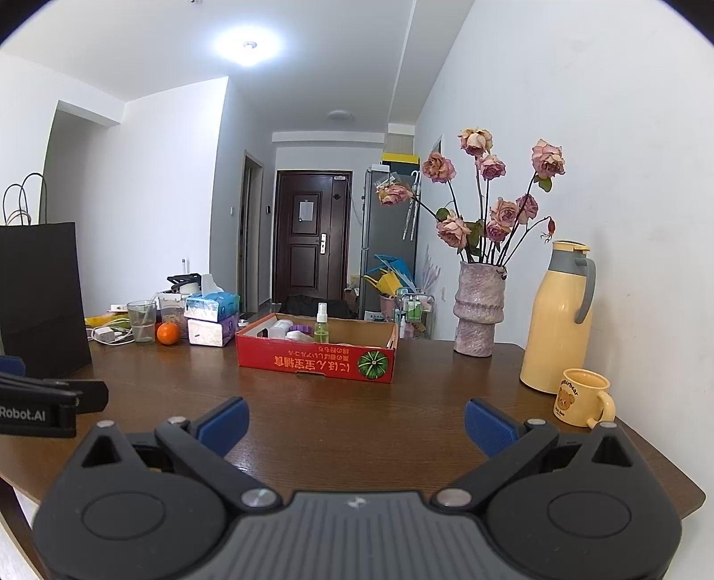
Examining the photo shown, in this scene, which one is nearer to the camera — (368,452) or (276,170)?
(368,452)

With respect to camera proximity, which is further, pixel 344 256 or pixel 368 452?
pixel 344 256

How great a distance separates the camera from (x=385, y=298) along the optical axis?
3.021m

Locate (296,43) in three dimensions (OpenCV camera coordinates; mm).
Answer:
(-514, -2309, 1987)

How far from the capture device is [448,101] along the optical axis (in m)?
1.960

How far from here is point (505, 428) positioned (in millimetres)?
96

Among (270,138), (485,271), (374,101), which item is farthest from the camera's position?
(270,138)

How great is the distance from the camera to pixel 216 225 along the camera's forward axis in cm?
291.2

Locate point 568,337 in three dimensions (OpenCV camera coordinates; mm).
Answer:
(411, 29, 556)

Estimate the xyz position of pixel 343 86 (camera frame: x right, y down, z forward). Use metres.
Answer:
(-0.150, -2.457, 2.836)

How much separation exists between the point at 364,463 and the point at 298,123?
470.1cm

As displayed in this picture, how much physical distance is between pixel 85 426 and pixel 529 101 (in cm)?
147.8

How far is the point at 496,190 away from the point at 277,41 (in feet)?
7.377

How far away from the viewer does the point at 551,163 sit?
1.720ft

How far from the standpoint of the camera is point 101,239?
2.725 metres

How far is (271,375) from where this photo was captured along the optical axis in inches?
24.91

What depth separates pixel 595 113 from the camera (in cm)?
54.3

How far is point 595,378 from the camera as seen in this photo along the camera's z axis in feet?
1.613

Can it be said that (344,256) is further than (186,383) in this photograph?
Yes

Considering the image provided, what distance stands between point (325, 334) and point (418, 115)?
11.391 ft

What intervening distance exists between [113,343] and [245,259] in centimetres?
354.6

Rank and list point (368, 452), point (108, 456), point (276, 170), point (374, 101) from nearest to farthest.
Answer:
1. point (108, 456)
2. point (368, 452)
3. point (374, 101)
4. point (276, 170)

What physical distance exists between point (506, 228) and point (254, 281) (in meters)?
3.976
